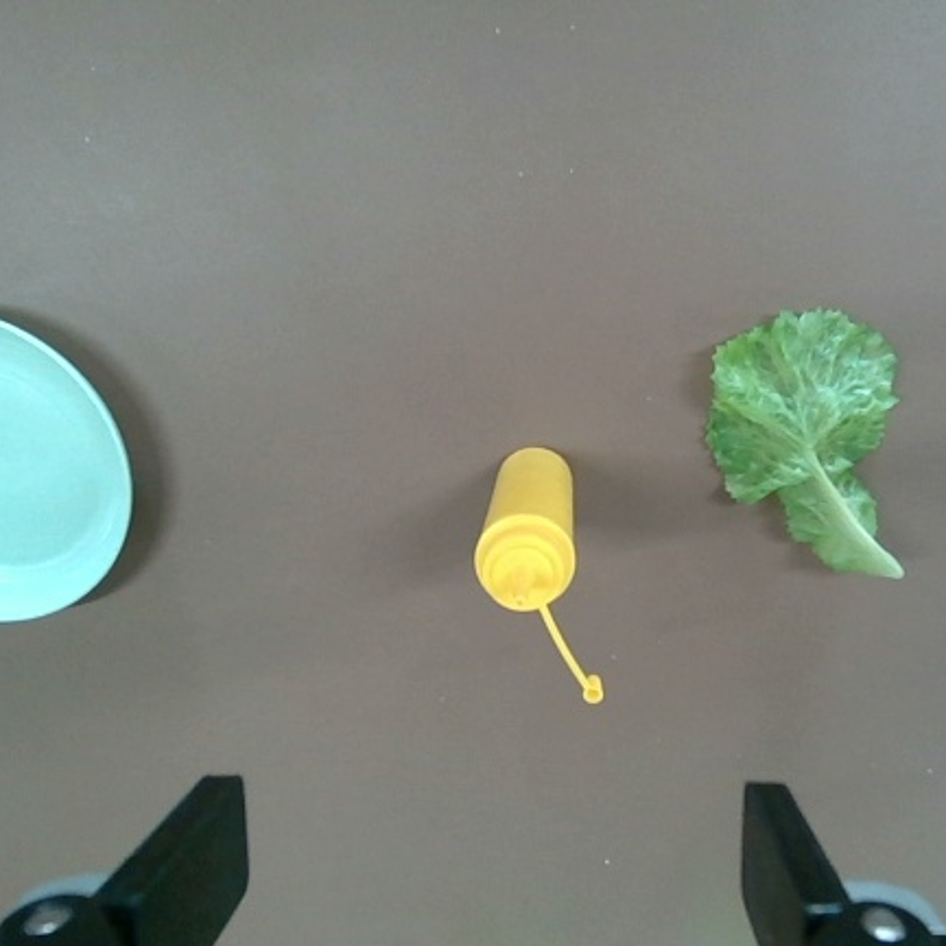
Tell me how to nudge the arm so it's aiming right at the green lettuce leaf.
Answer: Shift 157 millimeters right and 84 millimeters up.
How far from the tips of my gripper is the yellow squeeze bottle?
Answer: I estimate 224 millimeters.
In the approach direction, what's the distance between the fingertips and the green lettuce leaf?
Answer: Approx. 340 millimeters.
